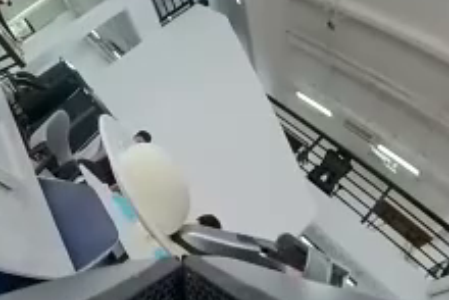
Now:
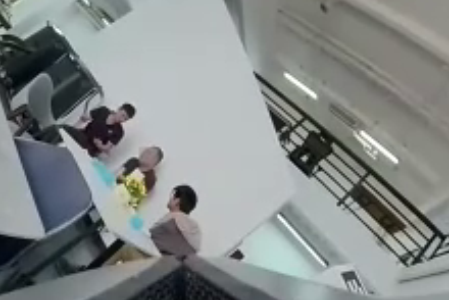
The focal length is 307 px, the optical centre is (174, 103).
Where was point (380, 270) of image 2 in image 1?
[409, 285]
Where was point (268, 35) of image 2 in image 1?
[278, 57]
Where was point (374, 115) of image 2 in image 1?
[391, 128]
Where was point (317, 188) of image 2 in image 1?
[339, 207]
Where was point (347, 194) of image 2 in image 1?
[371, 211]
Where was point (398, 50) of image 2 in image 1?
[409, 60]
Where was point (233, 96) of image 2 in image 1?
[248, 120]
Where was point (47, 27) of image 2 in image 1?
[60, 63]
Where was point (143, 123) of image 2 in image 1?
[159, 150]
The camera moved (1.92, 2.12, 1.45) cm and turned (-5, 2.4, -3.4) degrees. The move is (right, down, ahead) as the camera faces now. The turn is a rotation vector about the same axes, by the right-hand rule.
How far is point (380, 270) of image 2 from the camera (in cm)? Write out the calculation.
In image 1: (409, 285)
Lens distortion: too large to triangulate
Depth ≈ 356.0 cm
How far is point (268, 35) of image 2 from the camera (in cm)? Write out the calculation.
In image 1: (278, 57)
Lens distortion: small
With the camera's turn undone = (278, 57) rotated by (5, -2.4, 3.4) degrees = (269, 36)
Parallax in x = 269 - 268 = 1 px, too small to triangulate
Depth ≈ 753.1 cm
